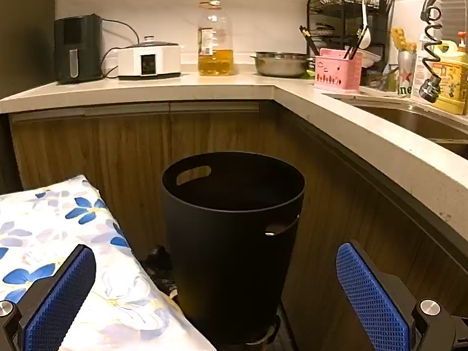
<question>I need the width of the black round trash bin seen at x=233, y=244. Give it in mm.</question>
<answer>186</answer>
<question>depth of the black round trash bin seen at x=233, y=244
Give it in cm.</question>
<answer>37</answer>
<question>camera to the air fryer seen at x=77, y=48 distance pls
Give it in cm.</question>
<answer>110</answer>
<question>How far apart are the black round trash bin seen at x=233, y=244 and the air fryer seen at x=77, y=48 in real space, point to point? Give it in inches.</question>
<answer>44</answer>
